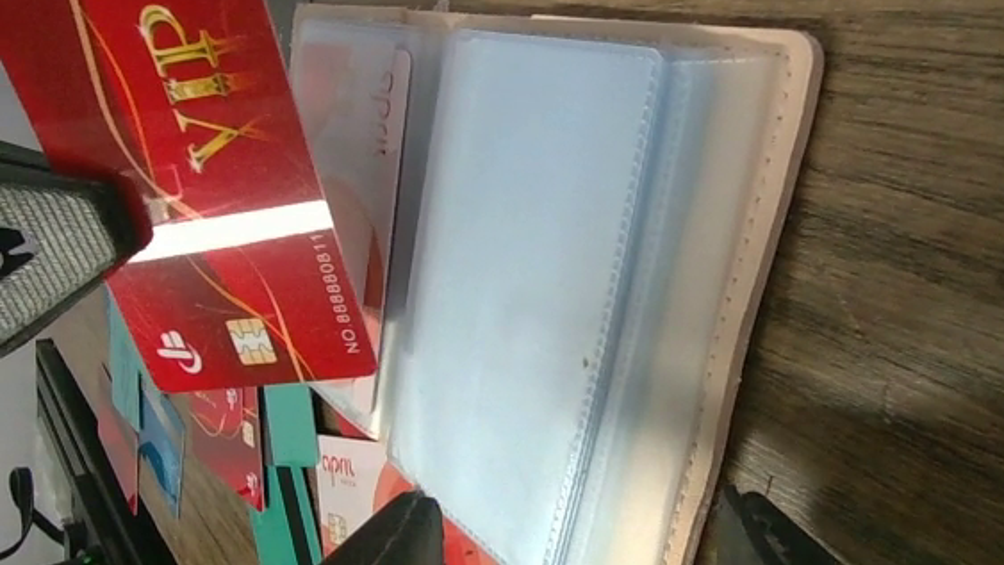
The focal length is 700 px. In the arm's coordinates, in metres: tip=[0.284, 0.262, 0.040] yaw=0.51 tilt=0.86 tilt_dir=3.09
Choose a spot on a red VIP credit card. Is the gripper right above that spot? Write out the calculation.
Red VIP credit card: pixel (214, 159)
Going straight down, the gripper lands at: (669, 499)
Gap right in the picture ≈ -0.075 m
Gap up in the picture ≈ 0.058 m
Picture right, in the arm's axes = (cos(yaw), sin(yaw)) = (cos(0.51), sin(0.51)) = (0.873, 0.488)
Picture up, in the arm's axes = (-sin(yaw), cos(yaw)) = (-0.488, 0.873)
Move = gap right × picture right + gap up × picture up = -0.075 × (0.873, 0.488) + 0.058 × (-0.488, 0.873) = (-0.094, 0.014) m
Goal = tip + move = (0.284, 0.262) + (-0.094, 0.014) = (0.190, 0.276) m
Length of the move = √((-0.094)² + 0.014²) = 0.095 m
Lined up (within 0.02 m)? 0.095 ≥ 0.02, so no
